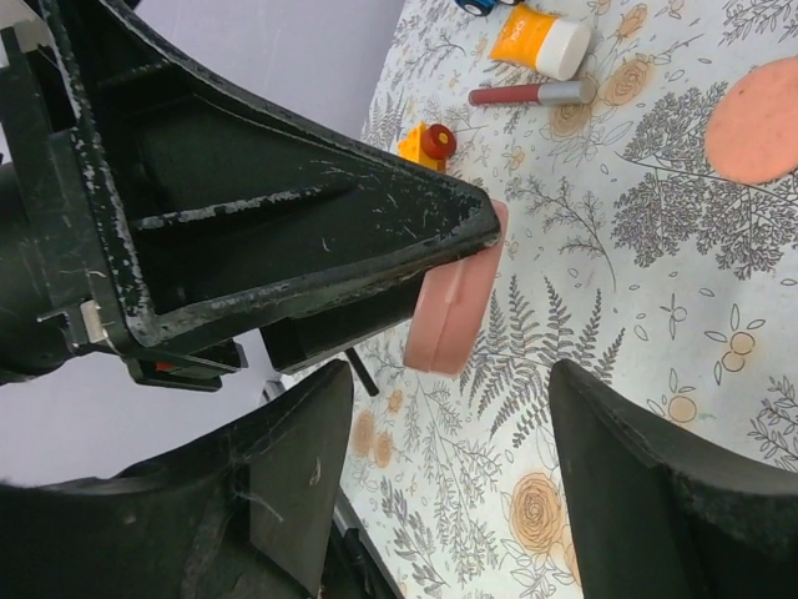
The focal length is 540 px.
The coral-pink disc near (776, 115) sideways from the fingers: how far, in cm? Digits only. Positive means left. -13.1
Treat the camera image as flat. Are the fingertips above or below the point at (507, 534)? above
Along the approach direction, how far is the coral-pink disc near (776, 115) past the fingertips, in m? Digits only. 0.115
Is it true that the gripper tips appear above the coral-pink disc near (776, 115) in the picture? no
